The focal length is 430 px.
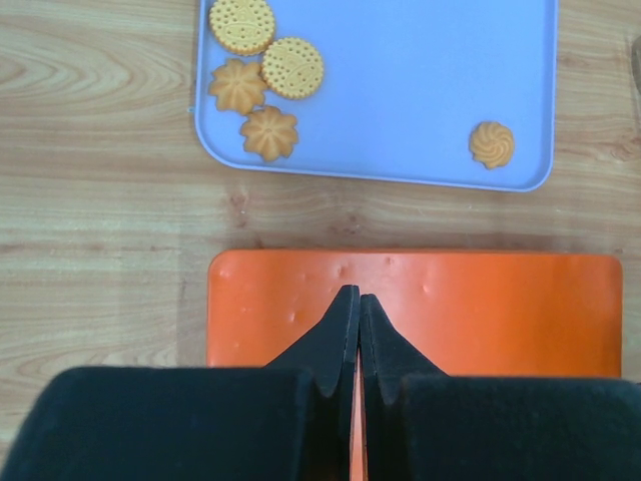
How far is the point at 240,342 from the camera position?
10.86 inches

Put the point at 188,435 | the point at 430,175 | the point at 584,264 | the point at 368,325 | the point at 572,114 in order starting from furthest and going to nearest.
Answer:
the point at 572,114 > the point at 430,175 > the point at 584,264 > the point at 368,325 > the point at 188,435

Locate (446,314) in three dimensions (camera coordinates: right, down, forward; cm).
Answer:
(8.9, 5.2, 29.7)

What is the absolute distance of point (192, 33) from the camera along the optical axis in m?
0.337

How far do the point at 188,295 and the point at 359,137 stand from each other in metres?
0.183

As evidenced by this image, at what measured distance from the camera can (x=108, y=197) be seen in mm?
326

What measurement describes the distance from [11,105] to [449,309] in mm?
334

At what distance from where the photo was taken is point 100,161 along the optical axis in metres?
0.325

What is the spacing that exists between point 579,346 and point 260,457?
0.359 m

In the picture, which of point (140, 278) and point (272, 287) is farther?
point (140, 278)

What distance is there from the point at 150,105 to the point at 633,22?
1.528 ft

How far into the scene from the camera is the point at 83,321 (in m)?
0.322

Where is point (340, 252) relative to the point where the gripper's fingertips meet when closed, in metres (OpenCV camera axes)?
(0.000, -0.012, 0.137)

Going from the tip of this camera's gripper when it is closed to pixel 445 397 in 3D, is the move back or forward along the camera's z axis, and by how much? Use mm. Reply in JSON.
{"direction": "back", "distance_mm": 117}

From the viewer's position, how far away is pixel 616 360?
1.059ft

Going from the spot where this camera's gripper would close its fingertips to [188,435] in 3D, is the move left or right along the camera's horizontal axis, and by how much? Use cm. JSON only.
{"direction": "left", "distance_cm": 2.3}

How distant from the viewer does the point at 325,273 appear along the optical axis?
28.3cm

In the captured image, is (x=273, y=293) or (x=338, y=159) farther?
(x=338, y=159)

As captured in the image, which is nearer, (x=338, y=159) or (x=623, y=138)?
(x=338, y=159)

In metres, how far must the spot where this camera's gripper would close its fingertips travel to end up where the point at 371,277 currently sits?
0.141

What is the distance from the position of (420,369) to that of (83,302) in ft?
1.008

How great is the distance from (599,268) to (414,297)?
0.157m

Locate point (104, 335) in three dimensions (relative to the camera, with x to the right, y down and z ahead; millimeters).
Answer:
(-154, 68, 324)

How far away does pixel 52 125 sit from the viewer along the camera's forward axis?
1.050ft

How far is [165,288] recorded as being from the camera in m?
0.332

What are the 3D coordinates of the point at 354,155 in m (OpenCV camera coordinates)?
(0.028, -0.070, 0.357)

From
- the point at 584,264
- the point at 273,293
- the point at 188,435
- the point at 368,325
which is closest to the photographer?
the point at 188,435
